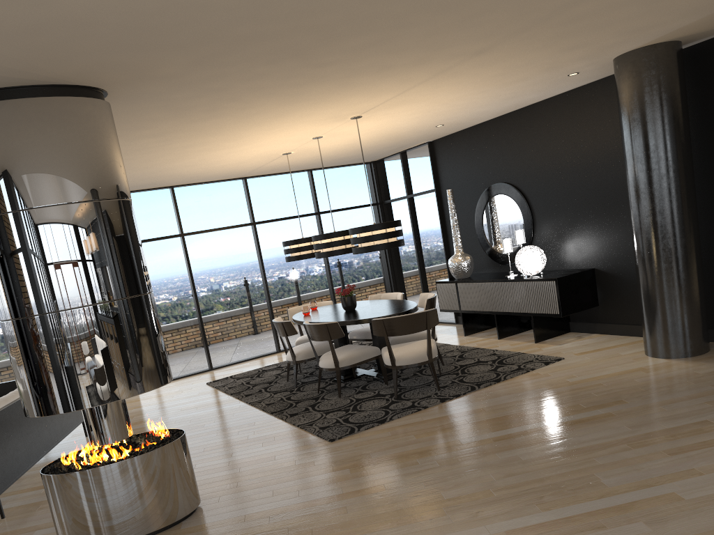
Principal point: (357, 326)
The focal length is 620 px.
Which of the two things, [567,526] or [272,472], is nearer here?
[567,526]

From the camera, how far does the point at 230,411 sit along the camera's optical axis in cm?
659

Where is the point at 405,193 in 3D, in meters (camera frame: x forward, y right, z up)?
(9.79, 0.77, 2.12)

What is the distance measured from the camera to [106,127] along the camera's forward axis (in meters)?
3.69

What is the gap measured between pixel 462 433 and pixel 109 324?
8.61ft

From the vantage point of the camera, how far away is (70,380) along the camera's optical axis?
359cm

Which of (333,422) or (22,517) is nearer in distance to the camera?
(22,517)

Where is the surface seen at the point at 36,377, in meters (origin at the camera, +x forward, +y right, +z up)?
(3.59, -1.87, -0.30)

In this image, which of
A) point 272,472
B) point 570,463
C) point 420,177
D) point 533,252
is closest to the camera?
point 570,463

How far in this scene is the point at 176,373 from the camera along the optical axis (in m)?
8.98

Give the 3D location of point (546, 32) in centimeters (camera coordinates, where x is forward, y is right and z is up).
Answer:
(421, 130, 201)

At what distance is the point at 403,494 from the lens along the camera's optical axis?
381 centimetres

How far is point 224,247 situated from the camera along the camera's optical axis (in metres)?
9.21

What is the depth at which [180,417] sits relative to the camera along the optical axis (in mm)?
6702

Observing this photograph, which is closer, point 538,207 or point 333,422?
point 333,422

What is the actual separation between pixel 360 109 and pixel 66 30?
333cm

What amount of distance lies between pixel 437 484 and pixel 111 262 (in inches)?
94.7

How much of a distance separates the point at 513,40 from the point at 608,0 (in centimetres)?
69

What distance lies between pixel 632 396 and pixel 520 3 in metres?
2.99

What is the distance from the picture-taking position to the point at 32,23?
262 cm

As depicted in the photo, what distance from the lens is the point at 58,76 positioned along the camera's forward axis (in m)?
3.33

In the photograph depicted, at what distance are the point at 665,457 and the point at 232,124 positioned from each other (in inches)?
167

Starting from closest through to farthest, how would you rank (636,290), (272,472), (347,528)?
(347,528) → (272,472) → (636,290)
